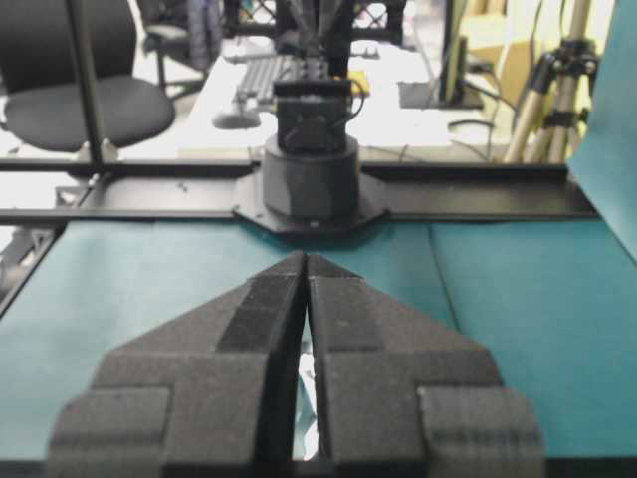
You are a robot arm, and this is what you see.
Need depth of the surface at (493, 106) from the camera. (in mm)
1530 millimeters from the camera.
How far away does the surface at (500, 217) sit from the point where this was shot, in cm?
Around 83.8 centimeters.
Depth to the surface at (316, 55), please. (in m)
Somewhere near 0.738 meters.
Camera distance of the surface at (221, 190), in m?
The depth is 0.922 meters.
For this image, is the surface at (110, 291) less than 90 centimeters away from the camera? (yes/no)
yes
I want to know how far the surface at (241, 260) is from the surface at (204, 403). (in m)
I get 0.671 meters.
